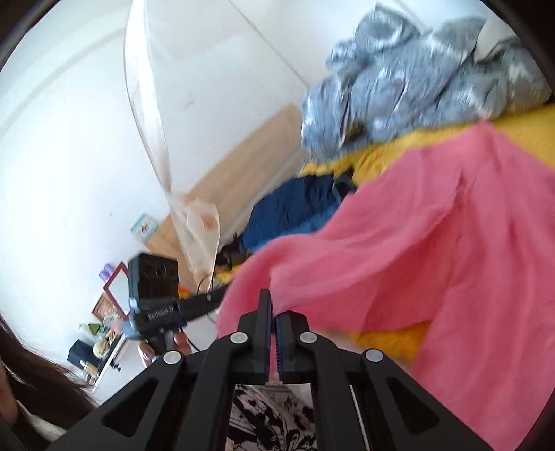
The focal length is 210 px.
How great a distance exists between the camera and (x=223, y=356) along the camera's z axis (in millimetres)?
67

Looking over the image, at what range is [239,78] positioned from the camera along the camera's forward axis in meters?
1.16

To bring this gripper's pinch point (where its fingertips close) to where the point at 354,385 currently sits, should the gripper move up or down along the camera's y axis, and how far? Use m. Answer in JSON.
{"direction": "down", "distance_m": 0.020}

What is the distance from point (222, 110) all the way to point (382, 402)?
1.46m

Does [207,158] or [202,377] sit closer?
[202,377]

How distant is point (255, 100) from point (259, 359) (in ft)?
5.05

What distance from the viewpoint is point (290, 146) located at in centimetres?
136.3

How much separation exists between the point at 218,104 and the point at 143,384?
1455 mm

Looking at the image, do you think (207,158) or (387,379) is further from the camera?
(207,158)

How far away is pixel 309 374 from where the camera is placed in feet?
0.21

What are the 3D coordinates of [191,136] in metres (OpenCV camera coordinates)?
(-0.484, -0.609, 1.108)

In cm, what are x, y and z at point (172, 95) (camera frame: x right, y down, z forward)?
(-63.4, -90.4, 100.8)

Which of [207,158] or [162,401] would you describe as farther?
[207,158]

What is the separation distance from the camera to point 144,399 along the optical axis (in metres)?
0.05

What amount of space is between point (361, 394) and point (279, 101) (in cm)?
163.4

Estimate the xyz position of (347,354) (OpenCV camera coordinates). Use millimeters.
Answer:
(30, 46, 72)

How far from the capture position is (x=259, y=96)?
1246 millimetres

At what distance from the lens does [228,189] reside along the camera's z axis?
122.1 cm

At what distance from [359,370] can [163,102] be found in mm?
1478

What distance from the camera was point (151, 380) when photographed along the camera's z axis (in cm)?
5.3

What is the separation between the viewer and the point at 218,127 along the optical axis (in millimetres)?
1168

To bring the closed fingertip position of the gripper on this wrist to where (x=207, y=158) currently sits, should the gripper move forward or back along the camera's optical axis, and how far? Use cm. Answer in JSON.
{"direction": "forward", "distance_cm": 103.9}

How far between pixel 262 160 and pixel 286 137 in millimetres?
266

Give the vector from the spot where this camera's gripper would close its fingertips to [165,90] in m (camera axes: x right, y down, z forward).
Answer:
(-0.681, -0.974, 0.852)

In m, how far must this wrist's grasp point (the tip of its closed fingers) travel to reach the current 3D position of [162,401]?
0.09
